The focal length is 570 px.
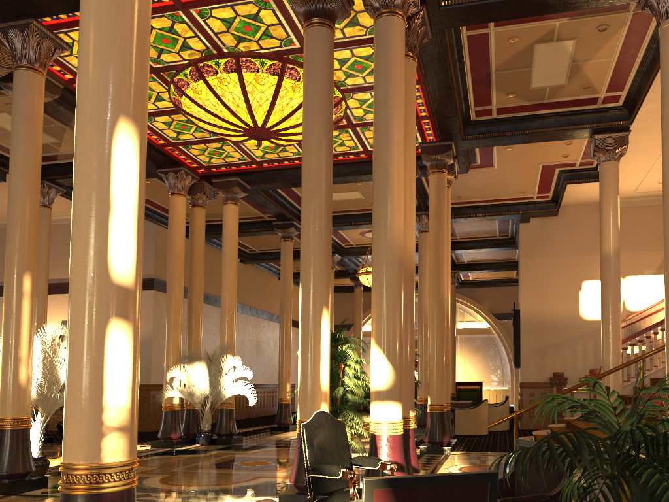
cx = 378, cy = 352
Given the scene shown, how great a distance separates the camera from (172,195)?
39.6 ft

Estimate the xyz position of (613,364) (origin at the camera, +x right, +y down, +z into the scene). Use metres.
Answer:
(4.25, 0.22, 10.30)

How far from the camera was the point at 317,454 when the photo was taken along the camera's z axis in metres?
4.50

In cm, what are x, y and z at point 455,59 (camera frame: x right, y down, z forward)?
(106, -433, 842)

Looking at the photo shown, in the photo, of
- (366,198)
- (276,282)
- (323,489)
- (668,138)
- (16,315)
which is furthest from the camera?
(276,282)

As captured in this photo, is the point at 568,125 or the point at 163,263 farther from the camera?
the point at 163,263

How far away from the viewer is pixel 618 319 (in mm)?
10365

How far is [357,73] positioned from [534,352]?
31.7 ft

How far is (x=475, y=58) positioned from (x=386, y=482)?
316 inches

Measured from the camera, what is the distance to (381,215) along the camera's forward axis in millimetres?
6099

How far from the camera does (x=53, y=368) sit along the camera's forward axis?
759cm

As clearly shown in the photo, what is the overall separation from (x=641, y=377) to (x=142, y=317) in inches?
523

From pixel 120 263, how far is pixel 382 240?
3523 mm

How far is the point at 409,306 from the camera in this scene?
6870 millimetres

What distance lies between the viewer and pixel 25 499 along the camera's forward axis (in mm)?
6530

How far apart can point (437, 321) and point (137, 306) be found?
8.07m

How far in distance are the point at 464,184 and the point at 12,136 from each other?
9.65m

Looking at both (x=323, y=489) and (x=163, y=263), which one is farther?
(x=163, y=263)

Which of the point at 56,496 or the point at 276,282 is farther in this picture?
the point at 276,282

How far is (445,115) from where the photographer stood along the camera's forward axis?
31.9 ft

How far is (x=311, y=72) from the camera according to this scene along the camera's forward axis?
6365 mm

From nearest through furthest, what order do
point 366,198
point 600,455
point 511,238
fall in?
point 600,455, point 366,198, point 511,238

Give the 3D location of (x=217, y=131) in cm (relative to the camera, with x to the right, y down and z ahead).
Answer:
(-287, -386, 992)
